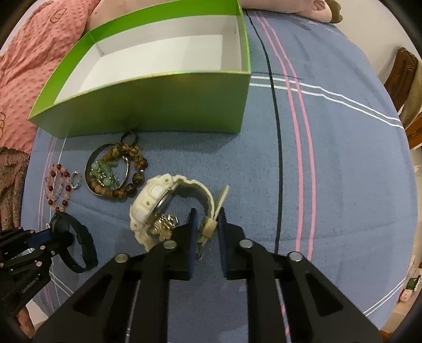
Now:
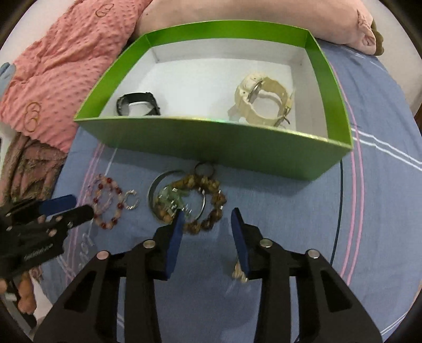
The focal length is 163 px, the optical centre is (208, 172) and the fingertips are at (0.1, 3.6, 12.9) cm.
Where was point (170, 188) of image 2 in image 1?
[101, 162]
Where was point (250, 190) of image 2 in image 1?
[170, 150]
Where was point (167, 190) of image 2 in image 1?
[98, 163]
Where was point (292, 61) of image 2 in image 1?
[224, 30]
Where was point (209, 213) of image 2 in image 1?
[132, 177]
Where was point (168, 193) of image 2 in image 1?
[99, 166]
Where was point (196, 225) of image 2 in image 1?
[119, 190]
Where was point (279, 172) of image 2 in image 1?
[199, 126]
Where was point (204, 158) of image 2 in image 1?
[129, 127]
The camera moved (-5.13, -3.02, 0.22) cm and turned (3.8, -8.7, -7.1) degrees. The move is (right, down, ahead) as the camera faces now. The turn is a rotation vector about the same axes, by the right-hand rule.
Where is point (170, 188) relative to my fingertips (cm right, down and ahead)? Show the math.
In image 1: (101, 162)
Lens distortion: too large to triangulate
Depth ≈ 15.7 cm
Right of the camera ≈ -3.8 cm
Down from the camera ≈ 1.6 cm
Offset = (right, down, depth) - fingertips = (-3.8, 1.6, 15.7) - (0.1, 3.6, 12.9) = (-3.9, -2.0, 2.8) cm
Between the fingers? no
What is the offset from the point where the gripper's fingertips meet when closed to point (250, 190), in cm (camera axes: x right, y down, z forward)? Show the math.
In image 1: (170, 150)
Lens distortion: small
With the camera's turn undone = (170, 150) rotated by (-3.8, 8.7, 7.1) degrees = (198, 158)
Disparity in x = 198 - 250 = -52 px
Pixels from centre = 198 - 208 = -10 px
Depth = (focal length × move right - pixels from centre × move ahead) / disparity = (163 × (-5.13) - (-10) × 0.22) / (-52) = (-836.19 - (-2.2)) / (-52) = -833.99 / (-52) = 16.0 cm
Right of the camera ≈ 4.3 cm
Down from the camera ≈ 1.8 cm
Offset = (right, down, depth) - fingertips = (4.3, 1.8, 16.0) - (0.1, 3.6, 12.9) = (4.2, -1.8, 3.1) cm
Between the fingers? no
